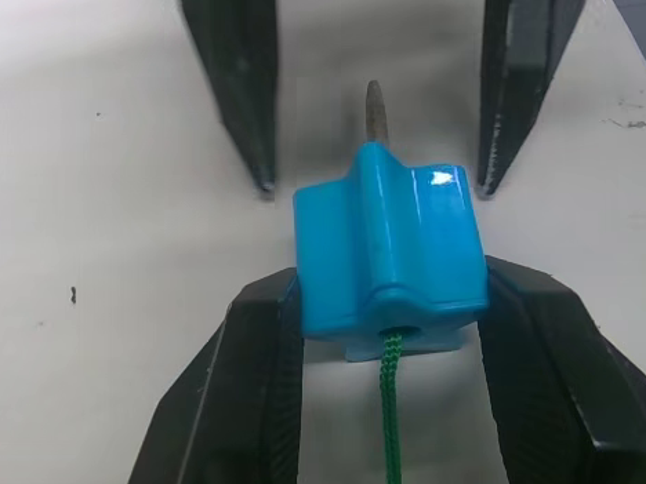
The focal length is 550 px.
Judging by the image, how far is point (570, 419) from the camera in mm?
61

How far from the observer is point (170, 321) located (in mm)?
113

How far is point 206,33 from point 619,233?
3.67 inches

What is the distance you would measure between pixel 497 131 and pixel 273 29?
0.175ft

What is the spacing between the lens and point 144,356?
0.111 meters

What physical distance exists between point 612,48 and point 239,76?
0.094 metres

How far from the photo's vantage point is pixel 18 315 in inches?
4.70

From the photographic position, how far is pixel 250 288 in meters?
0.085

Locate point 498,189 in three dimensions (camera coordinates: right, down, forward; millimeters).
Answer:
(38, -12, 117)

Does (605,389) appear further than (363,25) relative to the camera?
No

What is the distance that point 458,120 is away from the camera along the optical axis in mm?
126

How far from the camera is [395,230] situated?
3.27 inches

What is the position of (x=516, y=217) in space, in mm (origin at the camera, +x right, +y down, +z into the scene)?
(41, -5, 114)

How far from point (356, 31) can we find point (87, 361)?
0.328 feet

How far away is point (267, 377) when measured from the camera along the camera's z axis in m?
0.067

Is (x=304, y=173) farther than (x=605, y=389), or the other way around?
(x=304, y=173)

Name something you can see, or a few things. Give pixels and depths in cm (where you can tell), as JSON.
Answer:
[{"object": "blue block", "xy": [385, 246], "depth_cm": 8.1}, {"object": "green lace", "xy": [388, 454]}]
